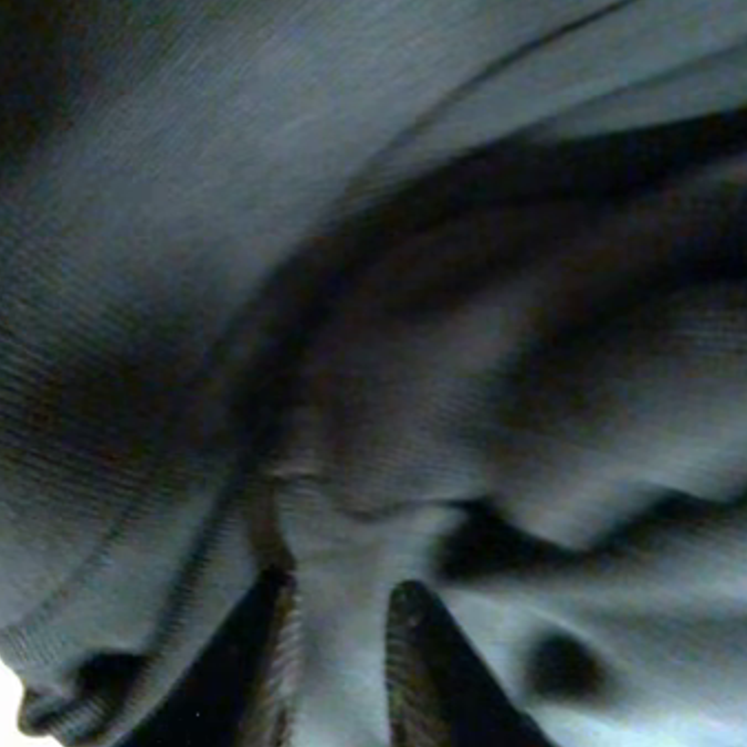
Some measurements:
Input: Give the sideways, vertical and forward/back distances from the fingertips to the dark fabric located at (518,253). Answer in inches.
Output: 0.9 right, then 1.6 up, then 0.9 forward
